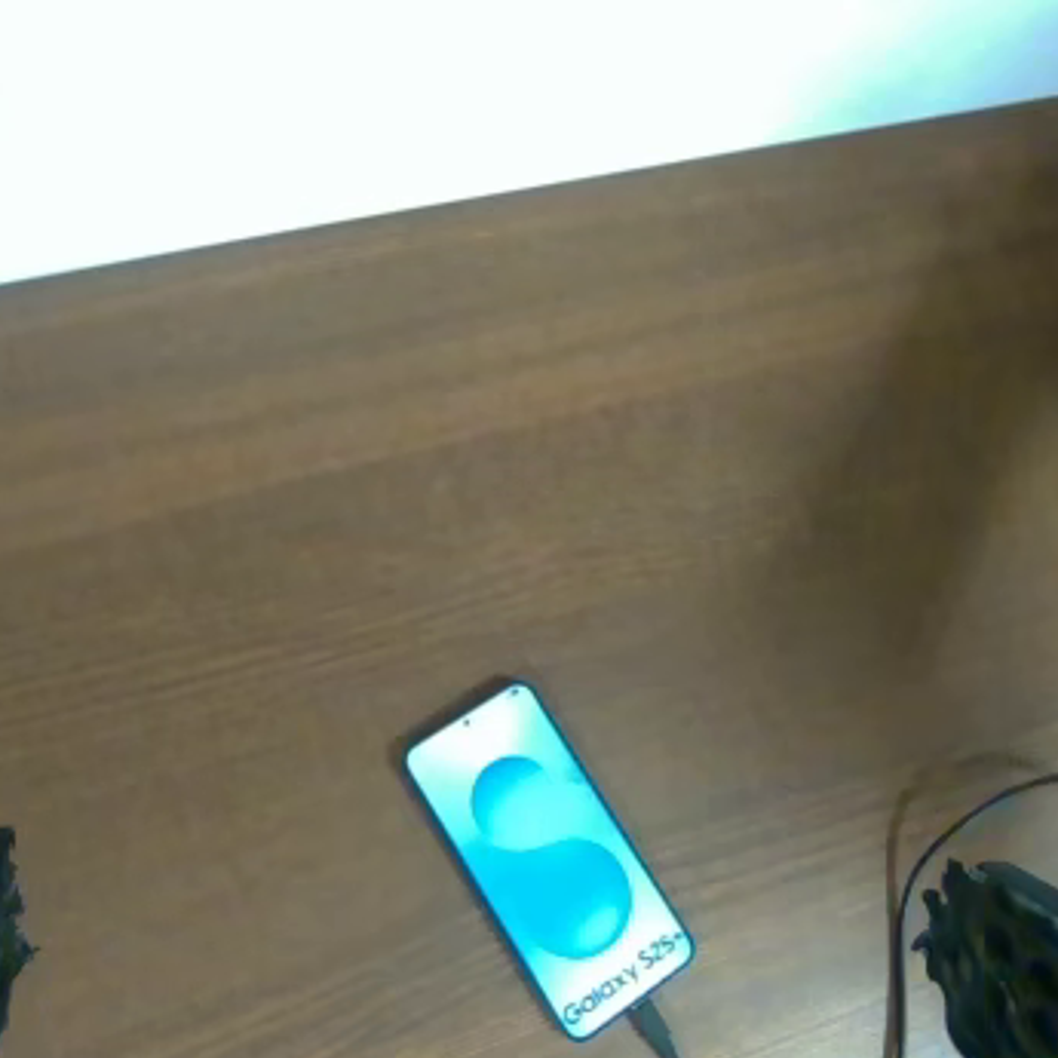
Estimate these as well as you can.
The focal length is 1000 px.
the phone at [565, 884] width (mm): 74
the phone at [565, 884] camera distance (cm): 47.7
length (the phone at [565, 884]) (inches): 6.2
